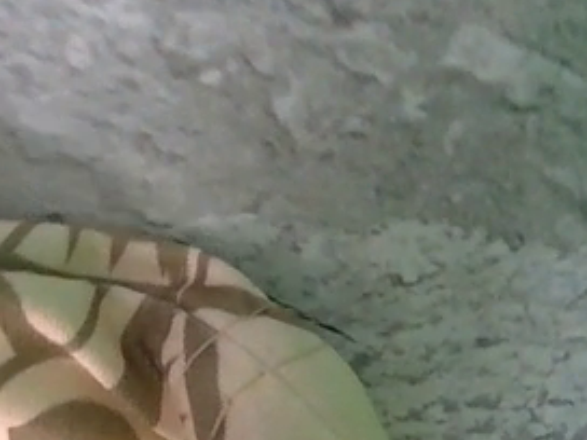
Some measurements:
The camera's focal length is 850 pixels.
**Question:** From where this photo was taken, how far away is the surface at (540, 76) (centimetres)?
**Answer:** 8 cm

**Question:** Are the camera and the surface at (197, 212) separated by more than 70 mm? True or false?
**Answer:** true

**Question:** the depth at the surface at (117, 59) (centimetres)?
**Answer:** 8 cm

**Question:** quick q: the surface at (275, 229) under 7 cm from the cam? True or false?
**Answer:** false

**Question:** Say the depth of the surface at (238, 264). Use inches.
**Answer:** 4 in

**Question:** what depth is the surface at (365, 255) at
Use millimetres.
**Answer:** 91 mm

